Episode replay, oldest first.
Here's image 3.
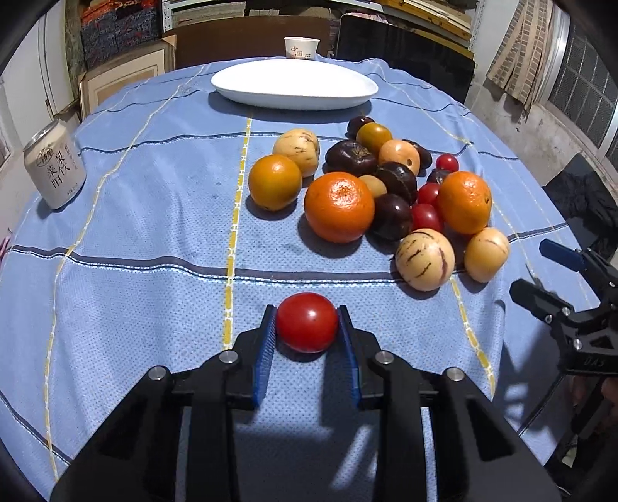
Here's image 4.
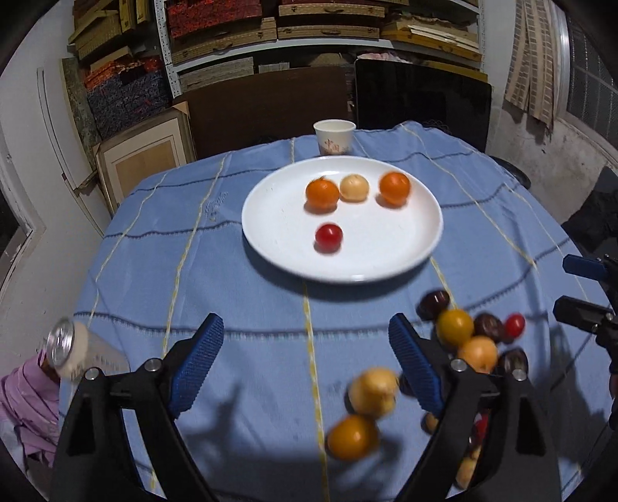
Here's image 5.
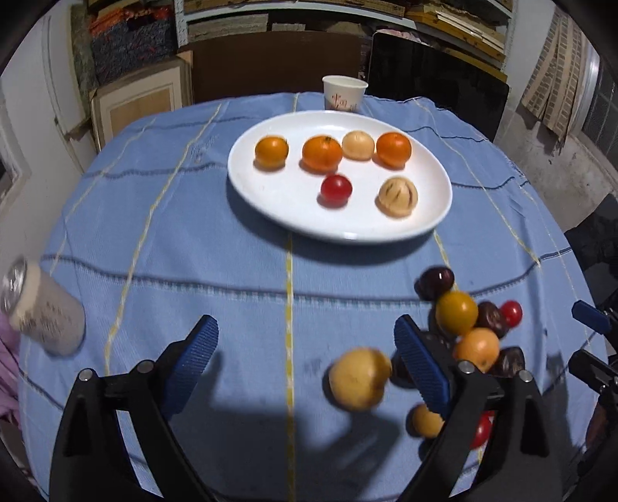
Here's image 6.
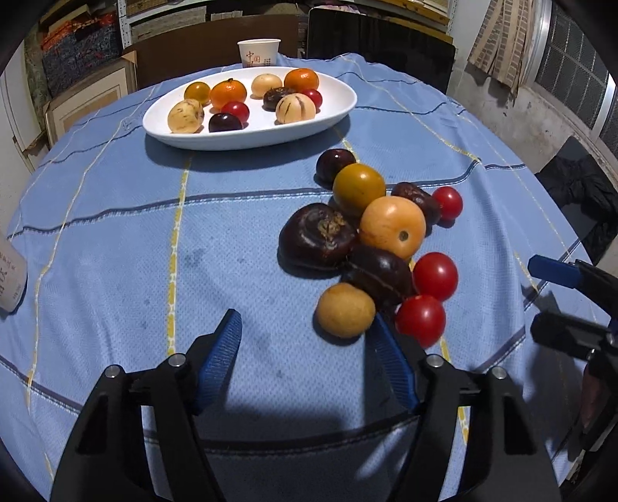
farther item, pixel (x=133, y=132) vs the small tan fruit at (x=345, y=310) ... pixel (x=133, y=132)
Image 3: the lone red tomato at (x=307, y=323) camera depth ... 10 centimetres
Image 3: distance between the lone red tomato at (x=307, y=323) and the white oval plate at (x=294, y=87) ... 37 centimetres
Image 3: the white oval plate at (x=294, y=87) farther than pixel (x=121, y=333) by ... 21 centimetres
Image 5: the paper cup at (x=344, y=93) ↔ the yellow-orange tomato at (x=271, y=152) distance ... 17 centimetres
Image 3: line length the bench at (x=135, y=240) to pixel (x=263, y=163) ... 11 centimetres
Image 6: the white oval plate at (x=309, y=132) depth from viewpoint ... 19 centimetres
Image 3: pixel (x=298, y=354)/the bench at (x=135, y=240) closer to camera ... pixel (x=298, y=354)
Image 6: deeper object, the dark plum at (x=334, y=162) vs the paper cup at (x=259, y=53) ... the paper cup
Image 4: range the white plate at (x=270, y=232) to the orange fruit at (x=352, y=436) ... 24 centimetres
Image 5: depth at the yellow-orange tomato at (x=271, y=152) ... 24 centimetres
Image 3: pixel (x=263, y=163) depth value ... 15 centimetres
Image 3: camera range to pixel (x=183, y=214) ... 16 centimetres
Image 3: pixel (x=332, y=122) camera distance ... 26 centimetres
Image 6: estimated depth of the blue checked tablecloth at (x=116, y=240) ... 14 centimetres
